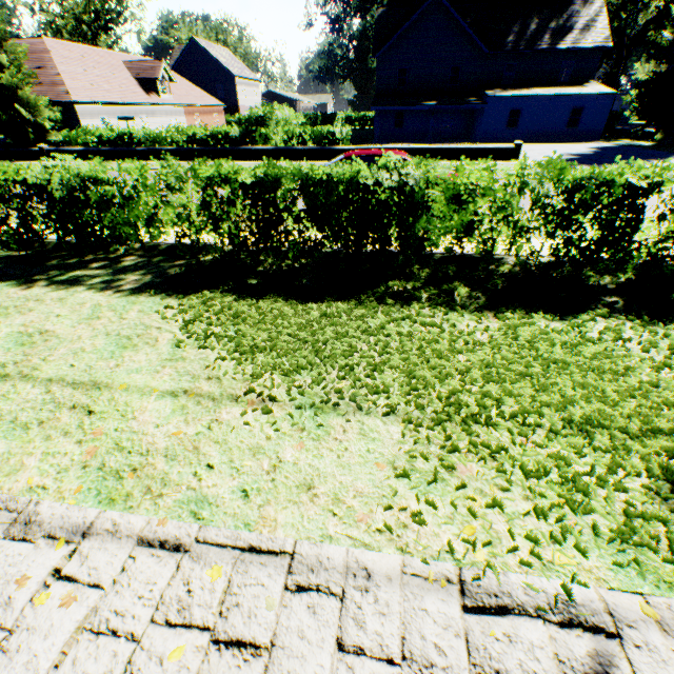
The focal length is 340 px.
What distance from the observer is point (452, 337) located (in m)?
4.47

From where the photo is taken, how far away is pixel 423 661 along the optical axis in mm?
1888

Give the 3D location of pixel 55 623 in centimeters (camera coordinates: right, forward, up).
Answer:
(-172, 205, -175)

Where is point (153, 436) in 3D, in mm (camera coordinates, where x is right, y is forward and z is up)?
(-1772, 3250, -960)

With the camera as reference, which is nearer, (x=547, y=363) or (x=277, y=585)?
(x=277, y=585)

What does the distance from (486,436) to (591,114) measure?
38.5 metres

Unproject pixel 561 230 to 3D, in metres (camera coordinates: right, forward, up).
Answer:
(3.70, 5.54, 1.76)

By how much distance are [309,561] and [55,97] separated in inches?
1399

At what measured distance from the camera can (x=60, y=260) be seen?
23.8ft

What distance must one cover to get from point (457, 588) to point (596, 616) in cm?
81

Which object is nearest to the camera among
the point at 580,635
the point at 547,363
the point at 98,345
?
the point at 580,635

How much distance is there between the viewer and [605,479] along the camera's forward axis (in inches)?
108

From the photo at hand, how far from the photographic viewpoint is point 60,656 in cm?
193

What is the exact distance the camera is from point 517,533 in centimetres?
246

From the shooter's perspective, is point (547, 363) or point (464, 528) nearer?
point (464, 528)

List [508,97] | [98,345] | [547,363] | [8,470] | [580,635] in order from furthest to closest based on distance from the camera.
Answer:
[508,97]
[98,345]
[547,363]
[8,470]
[580,635]

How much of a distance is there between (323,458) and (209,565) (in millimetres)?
1138

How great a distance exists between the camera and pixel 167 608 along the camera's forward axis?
2111 millimetres

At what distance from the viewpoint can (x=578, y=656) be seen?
1.90 metres

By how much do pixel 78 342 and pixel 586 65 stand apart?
44898 millimetres

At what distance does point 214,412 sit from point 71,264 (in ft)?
19.7

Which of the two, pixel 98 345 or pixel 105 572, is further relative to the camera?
pixel 98 345

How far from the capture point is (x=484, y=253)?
6113mm
